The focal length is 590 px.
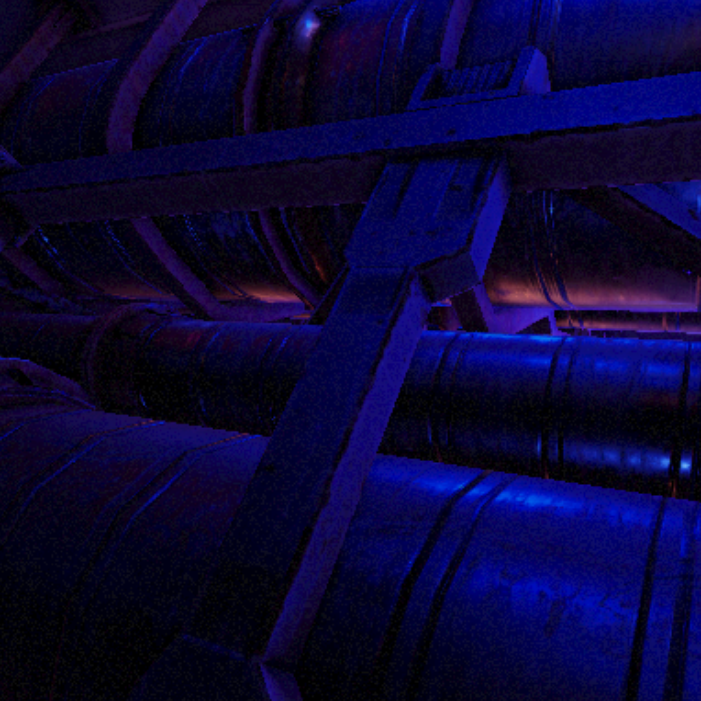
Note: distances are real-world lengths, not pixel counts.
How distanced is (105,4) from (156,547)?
462cm

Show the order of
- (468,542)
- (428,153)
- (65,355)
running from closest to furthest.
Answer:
1. (468,542)
2. (428,153)
3. (65,355)

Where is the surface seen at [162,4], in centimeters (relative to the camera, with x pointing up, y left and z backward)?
(205, 110, -389)

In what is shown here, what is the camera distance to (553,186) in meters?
1.75

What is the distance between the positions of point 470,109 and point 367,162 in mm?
357

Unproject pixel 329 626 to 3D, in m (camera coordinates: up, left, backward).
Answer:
(-0.64, 0.05, -1.32)

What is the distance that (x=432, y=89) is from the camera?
6.77 ft

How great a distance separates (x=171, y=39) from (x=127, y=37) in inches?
63.3

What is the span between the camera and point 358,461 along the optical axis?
51.1 inches

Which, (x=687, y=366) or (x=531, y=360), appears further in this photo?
(x=531, y=360)

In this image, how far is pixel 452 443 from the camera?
8.29ft

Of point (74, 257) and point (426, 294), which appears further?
point (74, 257)

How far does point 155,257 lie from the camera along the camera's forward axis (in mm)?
3773

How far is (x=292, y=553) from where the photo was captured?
1.13m

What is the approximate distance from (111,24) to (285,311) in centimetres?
256

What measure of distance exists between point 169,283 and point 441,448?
2.24 m

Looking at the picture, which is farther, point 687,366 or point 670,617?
point 687,366

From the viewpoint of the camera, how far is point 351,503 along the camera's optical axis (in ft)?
4.20

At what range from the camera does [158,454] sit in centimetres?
206

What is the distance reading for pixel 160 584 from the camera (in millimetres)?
1597

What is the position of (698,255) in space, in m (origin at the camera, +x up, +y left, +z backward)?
(0.34, -1.27, -2.06)

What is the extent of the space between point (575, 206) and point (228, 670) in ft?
7.26

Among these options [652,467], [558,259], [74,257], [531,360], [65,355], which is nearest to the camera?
[652,467]
